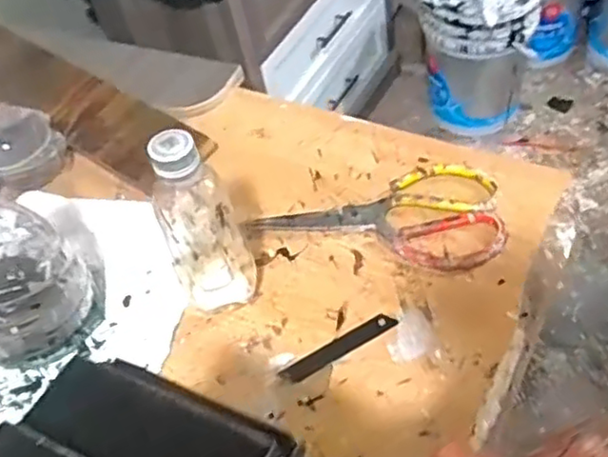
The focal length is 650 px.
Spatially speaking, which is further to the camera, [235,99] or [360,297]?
[235,99]

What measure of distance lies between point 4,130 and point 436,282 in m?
0.426

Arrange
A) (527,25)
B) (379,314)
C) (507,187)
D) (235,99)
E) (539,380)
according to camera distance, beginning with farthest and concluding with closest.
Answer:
(527,25), (539,380), (235,99), (507,187), (379,314)

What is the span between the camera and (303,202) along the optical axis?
60.8 cm

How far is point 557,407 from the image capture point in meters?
1.254

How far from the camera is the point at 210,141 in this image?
0.658 meters

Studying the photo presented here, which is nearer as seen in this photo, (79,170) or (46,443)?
(46,443)

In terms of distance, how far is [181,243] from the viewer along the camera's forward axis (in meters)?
0.472

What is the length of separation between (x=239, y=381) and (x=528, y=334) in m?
0.230

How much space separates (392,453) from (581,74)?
5.531 feet

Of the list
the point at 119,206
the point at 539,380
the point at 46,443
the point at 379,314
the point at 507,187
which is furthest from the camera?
the point at 539,380

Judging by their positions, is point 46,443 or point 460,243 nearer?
point 46,443

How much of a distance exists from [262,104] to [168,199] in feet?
0.912

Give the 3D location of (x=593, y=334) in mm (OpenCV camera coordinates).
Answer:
(624, 229, 1330)

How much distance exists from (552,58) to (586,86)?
0.128 m

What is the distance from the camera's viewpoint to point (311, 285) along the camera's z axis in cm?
54.7

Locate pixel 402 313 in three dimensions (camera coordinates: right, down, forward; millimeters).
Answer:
(80, 69, 516)

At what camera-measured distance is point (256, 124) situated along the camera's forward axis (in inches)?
26.63

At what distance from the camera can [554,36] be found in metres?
1.776

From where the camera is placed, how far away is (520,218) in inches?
21.93

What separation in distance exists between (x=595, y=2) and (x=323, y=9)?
88.2 centimetres

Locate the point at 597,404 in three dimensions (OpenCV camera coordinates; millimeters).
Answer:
(586, 351, 1226)

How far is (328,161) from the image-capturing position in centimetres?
63.6
